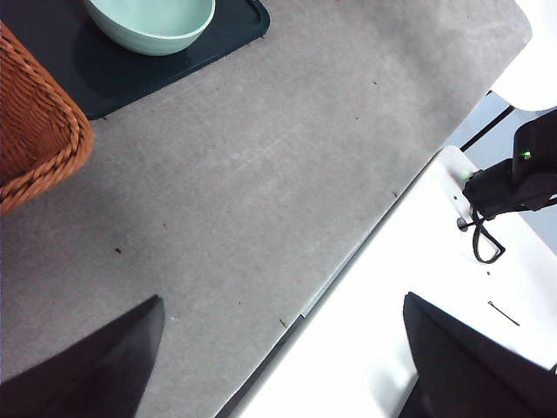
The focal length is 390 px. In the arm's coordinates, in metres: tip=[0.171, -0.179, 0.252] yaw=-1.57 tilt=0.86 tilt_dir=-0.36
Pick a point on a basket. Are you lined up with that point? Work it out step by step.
Basket: pixel (45, 131)
Where the gripper would land if it went straight down: (176, 359)
Offset right in the picture ≈ -0.120 m
Offset up in the picture ≈ 0.153 m
Picture right, in the arm's axes = (cos(yaw), sin(yaw)) = (cos(-1.57), sin(-1.57)) = (0.001, -1.000)
Picture up, in the arm's axes = (-sin(yaw), cos(yaw)) = (1.000, 0.001)
Move = offset right × picture right + offset up × picture up = -0.120 × (0.001, -1.000) + 0.153 × (1.000, 0.001) = (0.153, 0.120) m
Goal = tip + move = (0.171, -0.179) + (0.153, 0.120) = (0.324, -0.059) m
Length of the move = √(0.153² + 0.120²) = 0.194 m
Lined up (within 0.02 m)? 0.194 ≥ 0.02, so no
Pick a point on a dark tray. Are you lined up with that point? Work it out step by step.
Dark tray: pixel (103, 76)
Where the gripper would land if it went straight down: (176, 359)
Offset right in the picture ≈ -0.096 m
Offset up in the picture ≈ 0.241 m
Picture right, in the arm's axes = (cos(yaw), sin(yaw)) = (cos(-1.57), sin(-1.57)) = (0.001, -1.000)
Picture up, in the arm's axes = (-sin(yaw), cos(yaw)) = (1.000, 0.001)
Move = offset right × picture right + offset up × picture up = -0.096 × (0.001, -1.000) + 0.241 × (1.000, 0.001) = (0.241, 0.096) m
Goal = tip + move = (0.171, -0.179) + (0.241, 0.096) = (0.412, -0.083) m
Length of the move = √(0.241² + 0.096²) = 0.259 m
Lined up (within 0.02 m)? 0.259 ≥ 0.02, so no
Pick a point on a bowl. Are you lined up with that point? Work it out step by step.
Bowl: pixel (169, 25)
Where the gripper would land if it went straight down: (176, 359)
Offset right in the picture ≈ -0.047 m
Offset up in the picture ≈ 0.318 m
Picture right, in the arm's axes = (cos(yaw), sin(yaw)) = (cos(-1.57), sin(-1.57)) = (0.001, -1.000)
Picture up, in the arm's axes = (-sin(yaw), cos(yaw)) = (1.000, 0.001)
Move = offset right × picture right + offset up × picture up = -0.047 × (0.001, -1.000) + 0.318 × (1.000, 0.001) = (0.318, 0.047) m
Goal = tip + move = (0.171, -0.179) + (0.318, 0.047) = (0.489, -0.132) m
Length of the move = √(0.318² + 0.047²) = 0.321 m
Lined up (within 0.02 m)? 0.321 ≥ 0.02, so no
